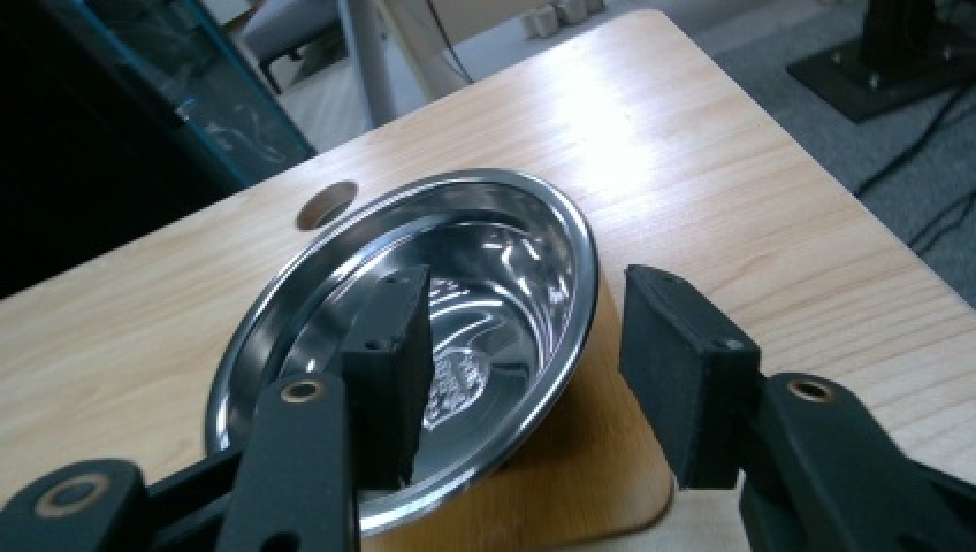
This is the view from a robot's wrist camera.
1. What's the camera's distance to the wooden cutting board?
5.8 inches.
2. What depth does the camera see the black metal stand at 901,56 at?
44.7 inches.
